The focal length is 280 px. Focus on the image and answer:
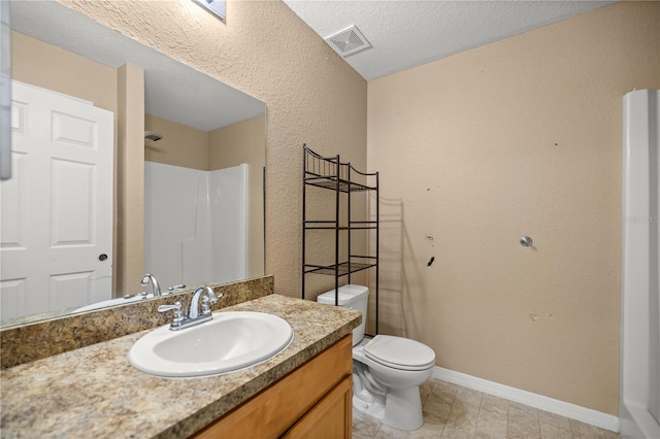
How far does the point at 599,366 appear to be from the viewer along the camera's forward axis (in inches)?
64.1

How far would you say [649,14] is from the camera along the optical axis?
1524 millimetres

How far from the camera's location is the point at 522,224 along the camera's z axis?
1836 millimetres

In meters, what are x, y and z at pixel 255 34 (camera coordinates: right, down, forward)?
(-0.38, -0.94, 1.44)

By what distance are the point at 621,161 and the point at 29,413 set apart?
8.28 feet

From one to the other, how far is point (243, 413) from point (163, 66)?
3.95 feet

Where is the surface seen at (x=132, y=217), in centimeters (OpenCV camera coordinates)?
(-68, -1, 98)

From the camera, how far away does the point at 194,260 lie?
117 cm

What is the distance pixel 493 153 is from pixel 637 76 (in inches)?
30.0

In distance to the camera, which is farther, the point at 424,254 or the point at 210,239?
the point at 424,254

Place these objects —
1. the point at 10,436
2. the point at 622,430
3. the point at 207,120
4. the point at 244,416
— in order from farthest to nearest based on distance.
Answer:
1. the point at 622,430
2. the point at 207,120
3. the point at 244,416
4. the point at 10,436

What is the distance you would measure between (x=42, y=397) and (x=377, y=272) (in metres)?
1.95

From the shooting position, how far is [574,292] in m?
1.69

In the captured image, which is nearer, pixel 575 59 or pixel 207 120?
pixel 207 120

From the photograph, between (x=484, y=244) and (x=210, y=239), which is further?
(x=484, y=244)

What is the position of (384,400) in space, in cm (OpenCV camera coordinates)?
(34, 112, 175)

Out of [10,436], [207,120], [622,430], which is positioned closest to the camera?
[10,436]

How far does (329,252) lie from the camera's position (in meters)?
1.98

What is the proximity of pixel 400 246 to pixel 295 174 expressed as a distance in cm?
109

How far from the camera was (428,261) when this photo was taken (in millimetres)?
2154

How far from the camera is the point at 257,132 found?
145 cm

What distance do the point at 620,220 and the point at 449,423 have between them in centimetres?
151

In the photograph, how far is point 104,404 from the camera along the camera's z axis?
559mm
